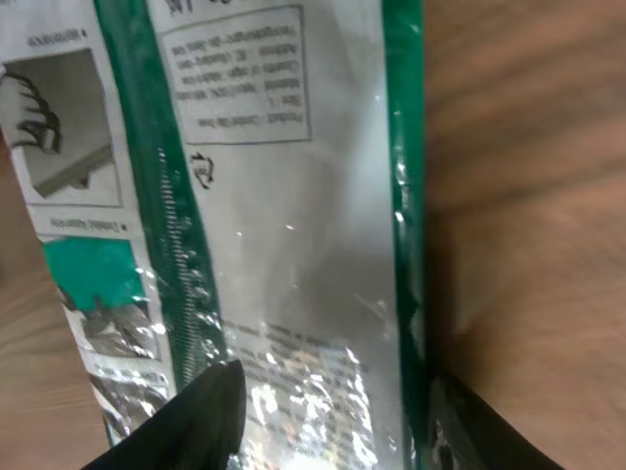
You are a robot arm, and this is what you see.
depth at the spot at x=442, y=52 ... 7 cm
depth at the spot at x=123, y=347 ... 13 cm
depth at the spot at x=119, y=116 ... 10 cm
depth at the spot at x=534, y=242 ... 8 cm
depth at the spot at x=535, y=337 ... 8 cm
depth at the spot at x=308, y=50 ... 7 cm
